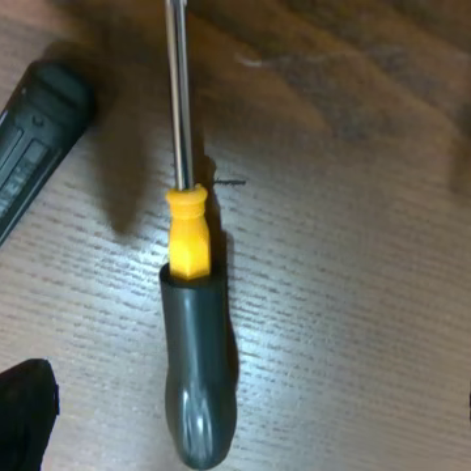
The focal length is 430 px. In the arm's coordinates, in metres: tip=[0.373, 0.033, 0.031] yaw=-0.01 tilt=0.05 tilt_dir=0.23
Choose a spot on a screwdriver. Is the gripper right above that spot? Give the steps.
Screwdriver: at (192, 280)
Where the gripper would land: (256, 285)
Error right in the image ≈ -0.018 m
Error up in the image ≈ 0.011 m
Image right, in the arm's axes = (cos(yaw), sin(yaw)) = (cos(-0.01), sin(-0.01)) = (1.000, -0.010)
Image up, in the arm's axes = (-sin(yaw), cos(yaw)) = (0.010, 1.000)
Move = error right × image right + error up × image up = -0.018 × (1.000, -0.010) + 0.011 × (0.010, 1.000) = (-0.018, 0.011) m
New position = tip + move = (0.373, 0.033) + (-0.018, 0.011) = (0.355, 0.044) m
Length of the move = √((-0.018)² + 0.011²) = 0.021 m
Lined up (within 0.02 m)? 0.021 ≥ 0.02, so no
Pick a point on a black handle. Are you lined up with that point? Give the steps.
Black handle: at (47, 113)
Where the gripper would land: (256, 285)
Error right in the image ≈ -0.050 m
Error up in the image ≈ 0.054 m
Image right, in the arm's axes = (cos(yaw), sin(yaw)) = (cos(-0.01), sin(-0.01)) = (1.000, -0.010)
Image up, in the arm's axes = (-sin(yaw), cos(yaw)) = (0.010, 1.000)
Move = error right × image right + error up × image up = -0.050 × (1.000, -0.010) + 0.054 × (0.010, 1.000) = (-0.049, 0.054) m
New position = tip + move = (0.373, 0.033) + (-0.049, 0.054) = (0.324, 0.087) m
Length of the move = √((-0.049)² + 0.054²) = 0.073 m
Lined up (within 0.02 m)? 0.073 ≥ 0.02, so no
